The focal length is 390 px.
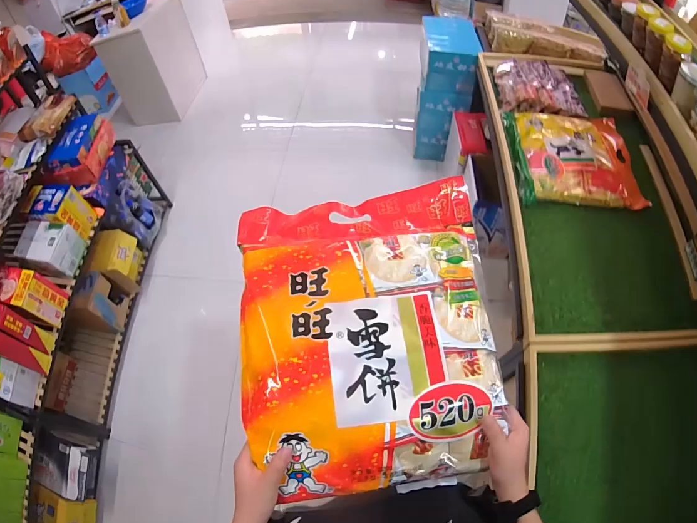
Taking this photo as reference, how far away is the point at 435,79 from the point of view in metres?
1.503

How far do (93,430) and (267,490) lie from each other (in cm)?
140.8

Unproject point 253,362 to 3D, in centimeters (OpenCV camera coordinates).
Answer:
(-11.3, 11.9, 43.7)

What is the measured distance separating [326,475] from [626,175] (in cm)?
118.9

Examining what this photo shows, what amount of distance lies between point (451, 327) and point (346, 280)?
142 mm

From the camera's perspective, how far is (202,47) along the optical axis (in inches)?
88.75

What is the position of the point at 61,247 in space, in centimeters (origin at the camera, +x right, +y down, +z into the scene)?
(-103.3, -6.7, 110.1)

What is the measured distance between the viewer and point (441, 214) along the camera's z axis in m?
0.555

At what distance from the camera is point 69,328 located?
1539 millimetres

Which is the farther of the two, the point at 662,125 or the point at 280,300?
the point at 662,125

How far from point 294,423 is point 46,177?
1489 mm

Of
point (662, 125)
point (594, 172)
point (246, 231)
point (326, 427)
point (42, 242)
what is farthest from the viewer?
point (42, 242)

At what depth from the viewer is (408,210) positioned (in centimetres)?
56.8

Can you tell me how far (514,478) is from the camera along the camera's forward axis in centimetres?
37.4

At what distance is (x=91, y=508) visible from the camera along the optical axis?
41.98 inches

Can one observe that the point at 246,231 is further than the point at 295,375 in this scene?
Yes

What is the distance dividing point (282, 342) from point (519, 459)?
1.038 feet

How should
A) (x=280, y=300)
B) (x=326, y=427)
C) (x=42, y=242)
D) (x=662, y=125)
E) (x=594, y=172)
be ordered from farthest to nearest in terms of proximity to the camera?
(x=42, y=242), (x=594, y=172), (x=662, y=125), (x=280, y=300), (x=326, y=427)

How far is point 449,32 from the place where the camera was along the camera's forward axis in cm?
149.7

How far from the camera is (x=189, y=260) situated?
1.680m

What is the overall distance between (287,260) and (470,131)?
1.258 meters

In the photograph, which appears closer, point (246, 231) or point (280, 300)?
point (280, 300)

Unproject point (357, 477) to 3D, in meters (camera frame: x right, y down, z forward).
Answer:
(0.011, 0.242, 0.383)
